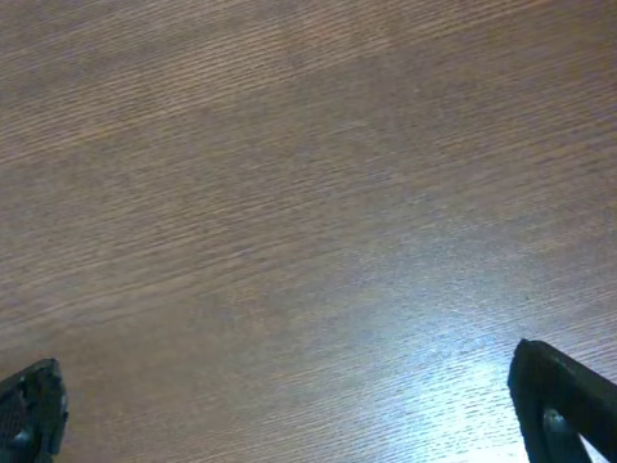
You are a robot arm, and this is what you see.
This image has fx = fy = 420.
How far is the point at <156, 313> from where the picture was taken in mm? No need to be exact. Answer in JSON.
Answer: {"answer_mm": 240}
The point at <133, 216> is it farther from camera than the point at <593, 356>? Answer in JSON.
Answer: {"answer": false}
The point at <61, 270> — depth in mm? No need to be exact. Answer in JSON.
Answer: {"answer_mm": 232}
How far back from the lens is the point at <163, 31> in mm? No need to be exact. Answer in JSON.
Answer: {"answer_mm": 232}
